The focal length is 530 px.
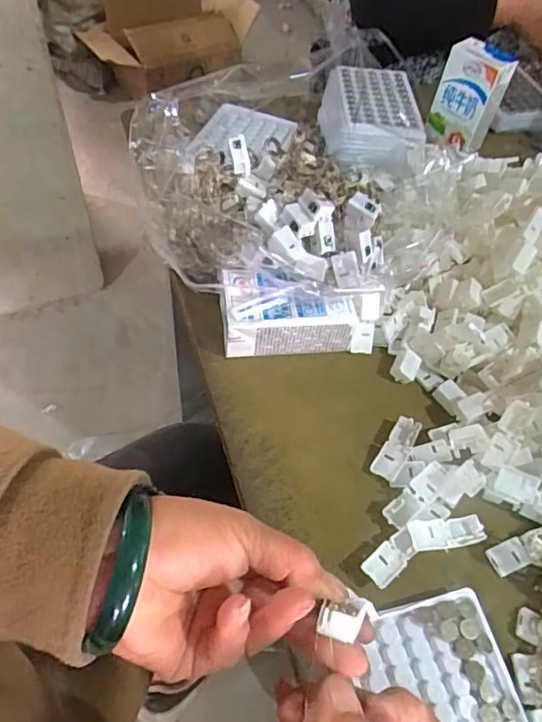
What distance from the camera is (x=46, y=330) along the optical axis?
128.0 cm

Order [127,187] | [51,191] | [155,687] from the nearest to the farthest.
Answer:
[155,687] → [51,191] → [127,187]

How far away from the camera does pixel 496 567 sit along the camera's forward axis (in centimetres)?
36.1

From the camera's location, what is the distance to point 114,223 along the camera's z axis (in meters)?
1.544

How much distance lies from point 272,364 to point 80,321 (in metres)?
0.981

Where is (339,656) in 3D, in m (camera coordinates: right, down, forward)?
(0.030, 0.129, 0.231)

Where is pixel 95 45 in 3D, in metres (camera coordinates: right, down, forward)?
(-0.520, -0.938, 1.578)

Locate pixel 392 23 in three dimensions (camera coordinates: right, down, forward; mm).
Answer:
(202, -561, 881)

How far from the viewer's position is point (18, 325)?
1.280 m

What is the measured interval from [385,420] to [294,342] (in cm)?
9.6

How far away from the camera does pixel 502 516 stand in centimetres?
38.5

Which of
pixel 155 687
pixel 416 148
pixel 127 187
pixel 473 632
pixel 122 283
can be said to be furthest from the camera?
pixel 127 187

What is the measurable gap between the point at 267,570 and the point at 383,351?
0.844 ft

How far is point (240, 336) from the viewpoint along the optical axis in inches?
16.46

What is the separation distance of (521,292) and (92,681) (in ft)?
1.492

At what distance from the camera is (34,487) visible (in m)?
0.233

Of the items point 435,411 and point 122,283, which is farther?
point 122,283

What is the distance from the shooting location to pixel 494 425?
1.306ft

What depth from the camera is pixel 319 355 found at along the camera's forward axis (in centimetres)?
45.2

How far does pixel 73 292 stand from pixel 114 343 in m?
0.167

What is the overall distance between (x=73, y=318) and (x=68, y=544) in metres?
1.169

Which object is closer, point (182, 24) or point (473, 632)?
point (473, 632)

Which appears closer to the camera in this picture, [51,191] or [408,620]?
[408,620]
